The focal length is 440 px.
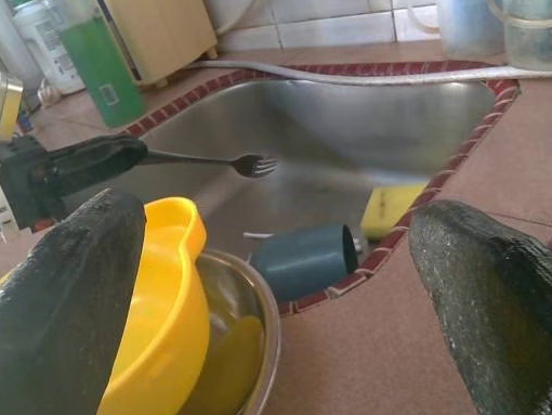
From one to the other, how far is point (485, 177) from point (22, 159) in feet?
0.92

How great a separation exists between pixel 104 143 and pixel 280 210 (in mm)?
294

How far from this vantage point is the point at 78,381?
0.217 feet

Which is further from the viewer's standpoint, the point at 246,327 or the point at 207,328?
the point at 246,327

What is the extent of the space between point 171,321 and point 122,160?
0.658 ft

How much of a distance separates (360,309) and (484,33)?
299 mm

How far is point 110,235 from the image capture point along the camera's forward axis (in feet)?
0.25

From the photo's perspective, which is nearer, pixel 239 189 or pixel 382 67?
pixel 382 67

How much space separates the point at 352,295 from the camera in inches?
8.51

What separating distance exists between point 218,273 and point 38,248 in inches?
5.89

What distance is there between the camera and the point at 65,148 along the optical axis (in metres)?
0.30

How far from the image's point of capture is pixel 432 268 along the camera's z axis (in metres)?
0.09

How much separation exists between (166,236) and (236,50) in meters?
0.55

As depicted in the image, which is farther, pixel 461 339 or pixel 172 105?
pixel 172 105

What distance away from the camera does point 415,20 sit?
47.5 cm

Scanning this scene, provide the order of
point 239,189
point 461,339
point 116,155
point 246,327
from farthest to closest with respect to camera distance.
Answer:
point 239,189 > point 116,155 > point 246,327 > point 461,339

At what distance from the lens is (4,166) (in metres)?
0.26

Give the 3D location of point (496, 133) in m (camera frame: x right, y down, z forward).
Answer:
(0.146, -0.049, 0.295)

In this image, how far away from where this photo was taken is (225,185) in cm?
62.8

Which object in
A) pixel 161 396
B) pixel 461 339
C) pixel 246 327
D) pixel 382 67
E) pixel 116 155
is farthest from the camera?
pixel 382 67

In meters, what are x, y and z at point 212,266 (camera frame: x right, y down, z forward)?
(-0.032, 0.029, 0.218)

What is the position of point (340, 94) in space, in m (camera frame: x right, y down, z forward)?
(0.072, -0.127, 0.489)

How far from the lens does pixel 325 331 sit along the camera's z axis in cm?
20.4
